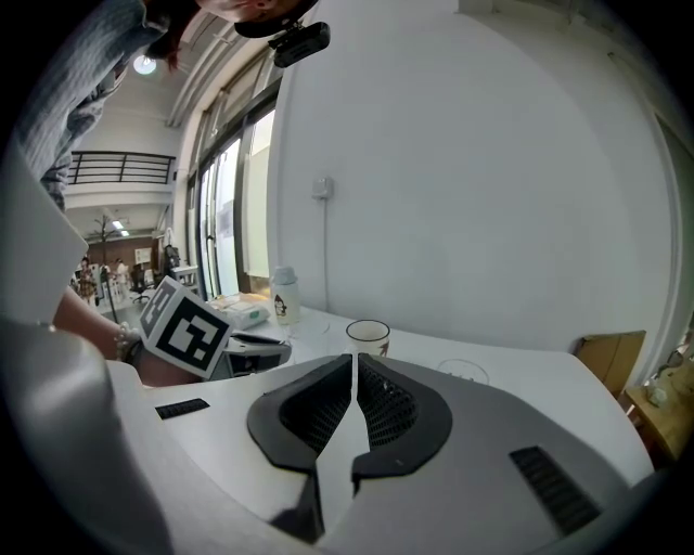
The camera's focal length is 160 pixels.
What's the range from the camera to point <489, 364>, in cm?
26.7
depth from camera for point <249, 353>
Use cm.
16.6
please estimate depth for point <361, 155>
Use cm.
54.3
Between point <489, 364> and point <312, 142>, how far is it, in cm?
101.1
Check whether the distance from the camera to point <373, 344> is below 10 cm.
no
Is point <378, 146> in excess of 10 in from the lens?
yes
